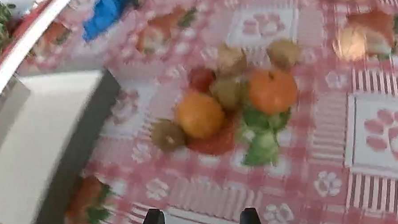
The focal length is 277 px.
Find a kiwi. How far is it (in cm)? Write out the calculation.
Position in the image: (169, 134)
Opposite edges: (150, 134), (185, 134)
Span in the image = 185 - 150 = 35 px
True span ≈ 2.9 cm
Distance from the camera = focal length · true span / span in the image = 277 · 2.9 / 35 = 23.0 cm
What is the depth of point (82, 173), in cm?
24.9
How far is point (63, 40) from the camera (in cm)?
41.5
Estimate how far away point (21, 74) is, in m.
0.375
